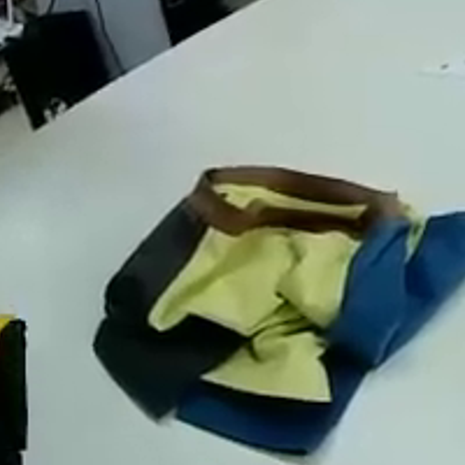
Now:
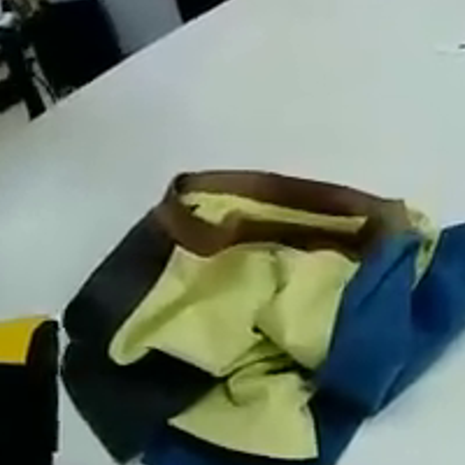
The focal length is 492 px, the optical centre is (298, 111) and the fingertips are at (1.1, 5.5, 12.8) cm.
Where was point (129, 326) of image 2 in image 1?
[167, 296]
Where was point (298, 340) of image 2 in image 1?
[316, 302]
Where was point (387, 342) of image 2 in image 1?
[386, 306]
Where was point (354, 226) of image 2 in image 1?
[355, 213]
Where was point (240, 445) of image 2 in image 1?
[269, 390]
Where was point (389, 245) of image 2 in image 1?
[384, 228]
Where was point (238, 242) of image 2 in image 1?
[259, 226]
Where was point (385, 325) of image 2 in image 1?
[385, 291]
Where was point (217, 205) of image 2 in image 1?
[242, 194]
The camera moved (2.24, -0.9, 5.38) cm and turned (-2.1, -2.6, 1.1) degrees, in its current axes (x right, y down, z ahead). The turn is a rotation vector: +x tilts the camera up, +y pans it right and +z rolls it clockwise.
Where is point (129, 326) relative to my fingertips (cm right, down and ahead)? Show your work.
In image 1: (167, 296)
Lens distortion: too large to triangulate
Depth by eye ≈ 22.6 cm
Right of the camera ≈ -8.8 cm
Down from the camera ≈ 11.1 cm
From the fingertips = (right, down, depth) − fingertips = (-8.8, 11.1, 22.6) − (1.1, 5.5, 12.8) = (-9.9, 5.6, 9.8) cm
If I closed now, would that point be between the fingertips? no
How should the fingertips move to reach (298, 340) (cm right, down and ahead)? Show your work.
In image 1: (316, 302)
Lens distortion: too large to triangulate
Depth by eye ≈ 20.7 cm
Right of the camera ≈ 0.0 cm
Down from the camera ≈ 10.4 cm
From the fingertips = (right, down, depth) − fingertips = (0.0, 10.4, 20.7) − (1.1, 5.5, 12.8) = (-1.1, 4.9, 7.9) cm
If I closed now, would that point be between the fingertips? no
